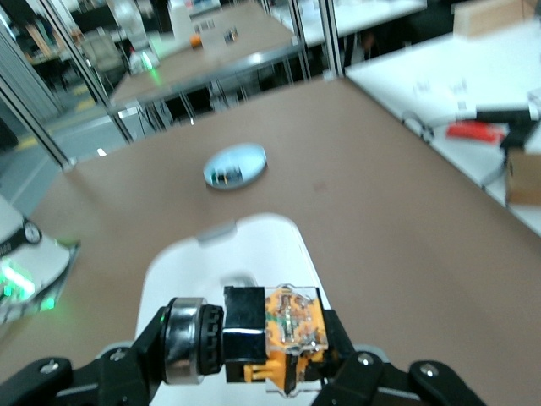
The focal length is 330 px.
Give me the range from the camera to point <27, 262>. Approximately 71.8 centimeters.
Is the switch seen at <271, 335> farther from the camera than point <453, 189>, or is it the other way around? Point <453, 189>.
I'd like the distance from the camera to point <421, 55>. Approximately 122.2 centimeters.
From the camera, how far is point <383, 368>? Approximately 10.9 centimeters.
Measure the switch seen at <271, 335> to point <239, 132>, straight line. Approximately 105.6 centimeters.
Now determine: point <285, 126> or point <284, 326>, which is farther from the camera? Point <285, 126>.
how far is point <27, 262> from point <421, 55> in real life Approximately 139.6 centimeters.
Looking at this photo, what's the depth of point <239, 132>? Approximately 113.3 centimeters.
